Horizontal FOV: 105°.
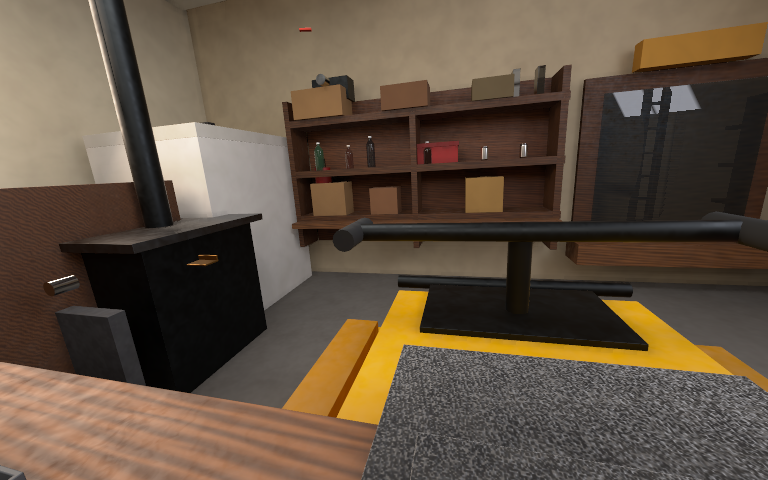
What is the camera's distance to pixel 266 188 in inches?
115.38

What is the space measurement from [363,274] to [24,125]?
10.485 feet

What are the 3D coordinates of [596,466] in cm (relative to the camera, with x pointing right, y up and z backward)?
(18.4, -19.6, -25.4)

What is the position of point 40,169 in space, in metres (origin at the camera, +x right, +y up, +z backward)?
(-2.724, 0.559, -2.327)

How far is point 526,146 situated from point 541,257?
124.9 centimetres

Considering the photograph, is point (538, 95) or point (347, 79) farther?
point (347, 79)

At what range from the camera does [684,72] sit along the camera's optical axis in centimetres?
254.5

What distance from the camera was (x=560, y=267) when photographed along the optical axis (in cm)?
321.4

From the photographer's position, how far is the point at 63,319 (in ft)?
5.07

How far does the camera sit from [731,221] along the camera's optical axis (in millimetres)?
733

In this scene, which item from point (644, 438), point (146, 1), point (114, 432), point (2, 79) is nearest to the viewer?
point (644, 438)

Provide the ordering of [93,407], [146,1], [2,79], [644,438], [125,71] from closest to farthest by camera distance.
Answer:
[644,438]
[93,407]
[125,71]
[2,79]
[146,1]

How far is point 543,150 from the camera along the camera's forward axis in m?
2.95

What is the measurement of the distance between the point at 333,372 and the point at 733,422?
2.857 ft

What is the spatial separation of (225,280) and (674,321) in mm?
3437

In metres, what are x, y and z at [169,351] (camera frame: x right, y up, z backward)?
(-1.238, -0.644, -1.694)

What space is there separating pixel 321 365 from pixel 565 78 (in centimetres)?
290.2

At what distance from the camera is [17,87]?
86.81 inches

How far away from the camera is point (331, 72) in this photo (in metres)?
3.32

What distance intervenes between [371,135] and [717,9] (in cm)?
313.2

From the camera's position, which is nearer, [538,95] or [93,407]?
[93,407]

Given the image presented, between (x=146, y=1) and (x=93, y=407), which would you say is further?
(x=146, y=1)

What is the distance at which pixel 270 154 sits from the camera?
2991 mm
